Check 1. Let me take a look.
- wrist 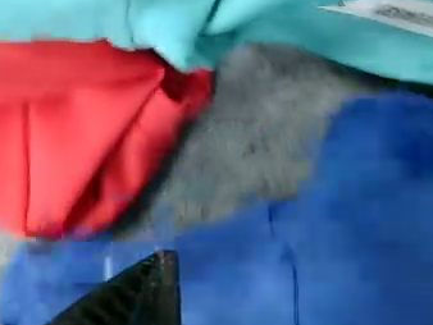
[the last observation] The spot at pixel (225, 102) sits 19 cm from the camera.
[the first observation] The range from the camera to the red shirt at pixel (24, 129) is 18 cm.
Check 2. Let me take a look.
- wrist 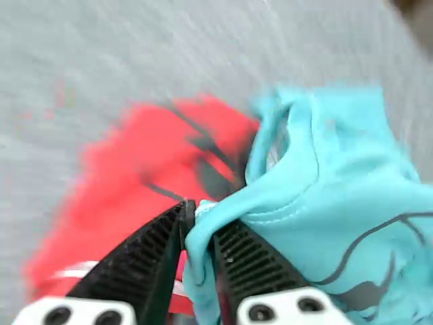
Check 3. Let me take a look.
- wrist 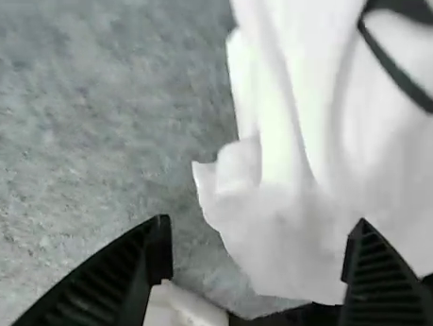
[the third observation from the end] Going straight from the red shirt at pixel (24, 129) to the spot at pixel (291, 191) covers 9 cm.
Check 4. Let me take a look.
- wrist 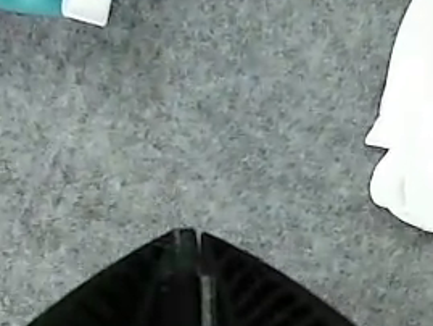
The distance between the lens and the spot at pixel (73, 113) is 24 cm.
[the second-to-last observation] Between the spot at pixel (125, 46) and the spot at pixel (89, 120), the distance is 4 cm.
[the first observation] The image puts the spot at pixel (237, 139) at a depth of 19 cm.
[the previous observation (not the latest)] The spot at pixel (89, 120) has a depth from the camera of 18 cm.
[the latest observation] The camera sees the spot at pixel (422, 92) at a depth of 24 cm.
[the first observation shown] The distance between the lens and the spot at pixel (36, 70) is 17 cm.
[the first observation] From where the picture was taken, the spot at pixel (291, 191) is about 20 cm away.
